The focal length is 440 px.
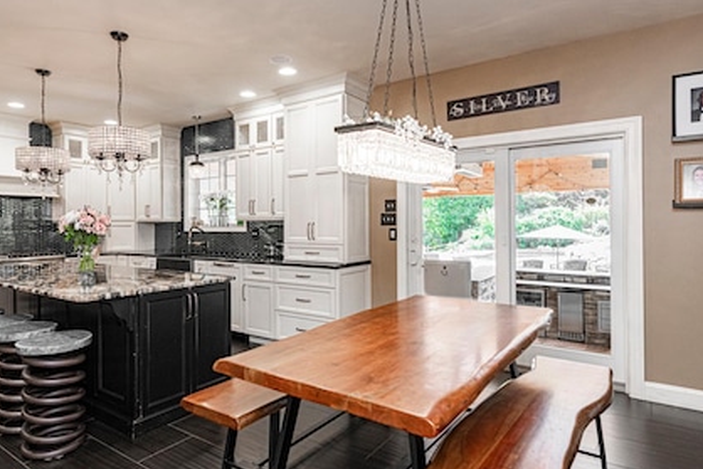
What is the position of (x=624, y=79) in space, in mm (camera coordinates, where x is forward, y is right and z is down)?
(3565, 2127, -1208)

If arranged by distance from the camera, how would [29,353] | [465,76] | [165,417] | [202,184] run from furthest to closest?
[202,184]
[465,76]
[165,417]
[29,353]

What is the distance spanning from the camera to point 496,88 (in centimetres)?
412

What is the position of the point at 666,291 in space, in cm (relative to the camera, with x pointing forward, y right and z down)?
(344, 237, 43)

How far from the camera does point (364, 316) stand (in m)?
2.63

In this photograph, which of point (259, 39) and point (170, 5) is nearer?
point (170, 5)

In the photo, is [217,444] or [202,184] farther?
[202,184]

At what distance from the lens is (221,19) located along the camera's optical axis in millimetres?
3225

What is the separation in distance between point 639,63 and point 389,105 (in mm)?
2225

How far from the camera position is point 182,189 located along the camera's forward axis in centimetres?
666

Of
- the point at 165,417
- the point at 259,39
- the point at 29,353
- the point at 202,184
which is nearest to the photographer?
the point at 29,353

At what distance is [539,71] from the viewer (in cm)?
391

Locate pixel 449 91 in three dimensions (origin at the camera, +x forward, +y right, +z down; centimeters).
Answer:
(440, 96, -140)

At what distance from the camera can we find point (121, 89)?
4.63m

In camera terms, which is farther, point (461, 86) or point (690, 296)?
point (461, 86)

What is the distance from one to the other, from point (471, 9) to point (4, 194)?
5984mm

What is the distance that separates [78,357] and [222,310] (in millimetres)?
1032

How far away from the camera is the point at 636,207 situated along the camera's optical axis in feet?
11.6

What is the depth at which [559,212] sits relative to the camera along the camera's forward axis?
394cm

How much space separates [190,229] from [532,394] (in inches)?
214

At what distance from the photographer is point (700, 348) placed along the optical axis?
3.31 meters

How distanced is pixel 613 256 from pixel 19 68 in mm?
5575

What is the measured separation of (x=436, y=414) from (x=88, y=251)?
3.13 metres
